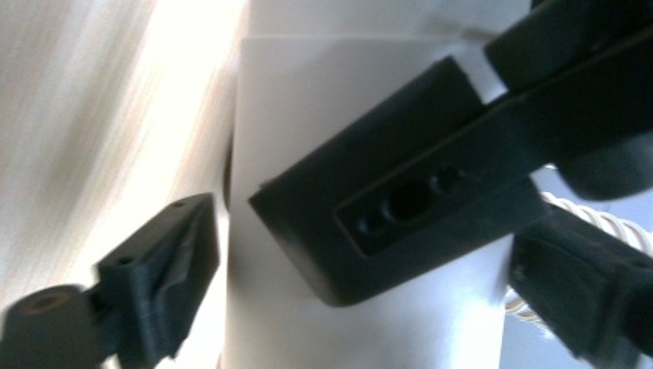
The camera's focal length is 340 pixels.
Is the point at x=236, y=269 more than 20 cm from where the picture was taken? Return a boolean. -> false
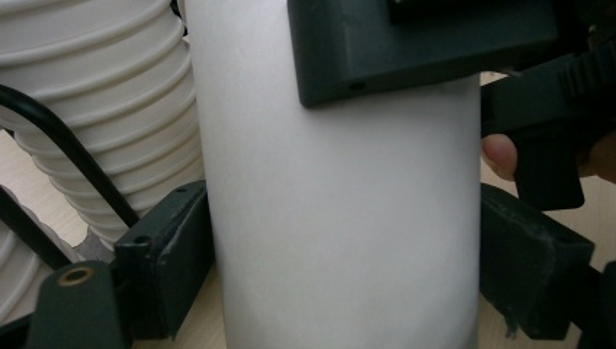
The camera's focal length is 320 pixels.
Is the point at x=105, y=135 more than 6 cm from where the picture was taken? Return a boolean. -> true
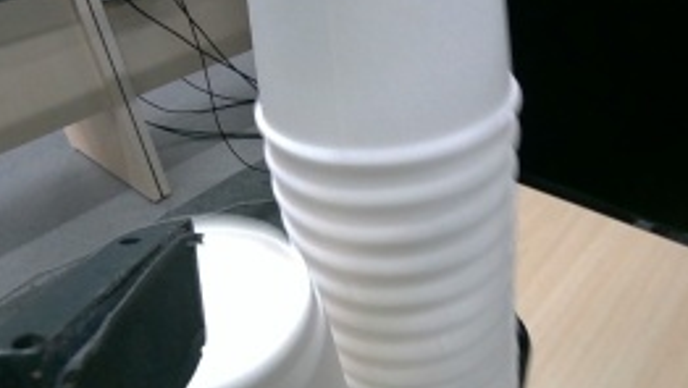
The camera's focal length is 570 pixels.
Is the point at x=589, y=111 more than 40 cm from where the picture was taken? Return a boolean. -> true
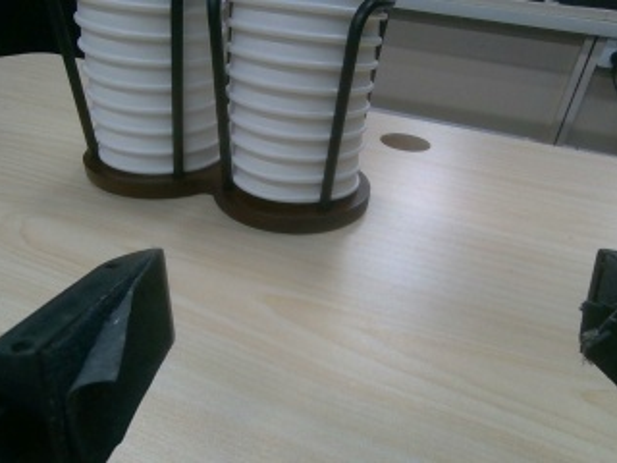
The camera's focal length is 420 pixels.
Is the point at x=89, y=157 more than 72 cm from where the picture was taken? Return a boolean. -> false
